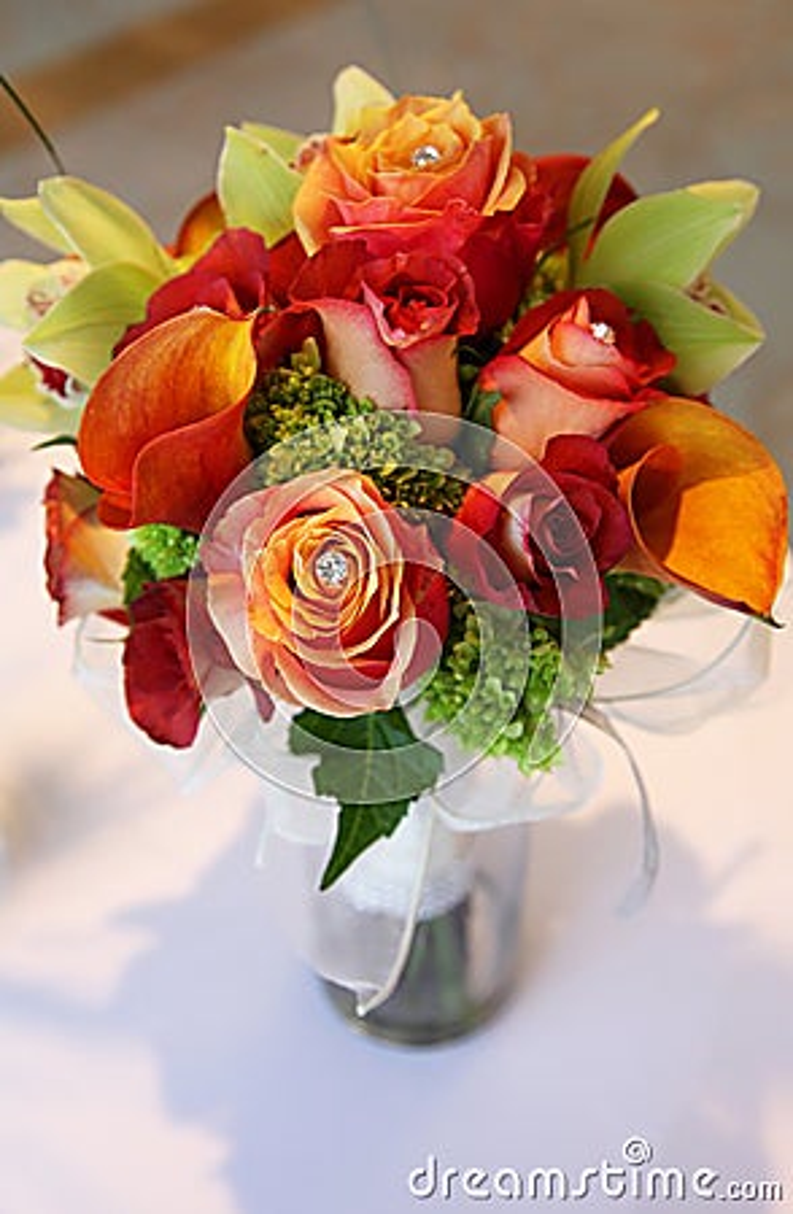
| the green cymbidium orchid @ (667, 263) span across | 3 inches. |
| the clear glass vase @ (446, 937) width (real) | 3 inches. |
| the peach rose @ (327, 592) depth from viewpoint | 25 inches. |
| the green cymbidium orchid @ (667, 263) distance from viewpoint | 29 inches. |
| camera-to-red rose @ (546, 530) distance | 27 inches. |
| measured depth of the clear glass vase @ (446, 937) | 33 inches. |
